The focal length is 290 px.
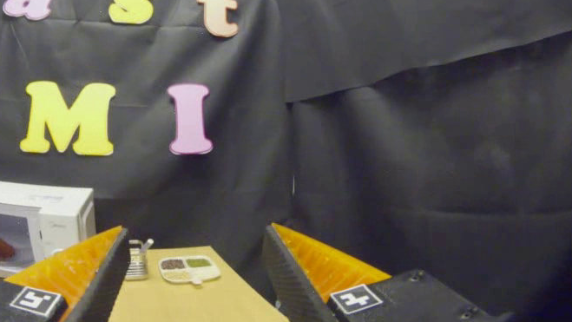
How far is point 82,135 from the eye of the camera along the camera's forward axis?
0.76m

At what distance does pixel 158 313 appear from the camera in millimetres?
454

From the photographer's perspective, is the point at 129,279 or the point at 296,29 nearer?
the point at 129,279

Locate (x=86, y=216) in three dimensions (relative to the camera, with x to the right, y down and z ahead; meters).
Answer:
(-0.436, 0.166, 0.506)

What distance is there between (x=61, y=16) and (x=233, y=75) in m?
0.78

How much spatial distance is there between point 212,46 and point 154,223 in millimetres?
827

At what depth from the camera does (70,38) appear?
2.295 feet

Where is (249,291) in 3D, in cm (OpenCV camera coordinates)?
(-5.7, 35.9, 60.6)

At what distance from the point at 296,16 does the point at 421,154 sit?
2.668 feet

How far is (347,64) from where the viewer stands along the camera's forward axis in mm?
876

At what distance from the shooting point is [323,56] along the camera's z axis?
3.153ft

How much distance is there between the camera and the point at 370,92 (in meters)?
0.82

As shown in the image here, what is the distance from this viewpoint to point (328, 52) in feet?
3.07

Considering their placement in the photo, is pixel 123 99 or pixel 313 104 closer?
pixel 123 99

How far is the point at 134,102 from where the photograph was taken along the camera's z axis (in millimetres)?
862

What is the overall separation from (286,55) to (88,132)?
2.902ft

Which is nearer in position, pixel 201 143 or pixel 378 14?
pixel 378 14

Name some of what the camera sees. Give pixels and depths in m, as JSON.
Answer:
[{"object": "divided dish", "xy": [187, 268], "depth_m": 0.686}, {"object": "white microwave", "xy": [35, 210], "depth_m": 0.374}, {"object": "small metal rack", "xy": [139, 255], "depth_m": 0.606}]
